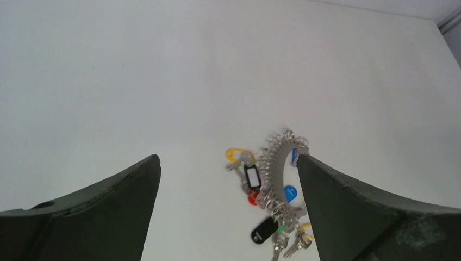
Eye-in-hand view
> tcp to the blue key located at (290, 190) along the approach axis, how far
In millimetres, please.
92
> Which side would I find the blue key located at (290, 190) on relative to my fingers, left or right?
right
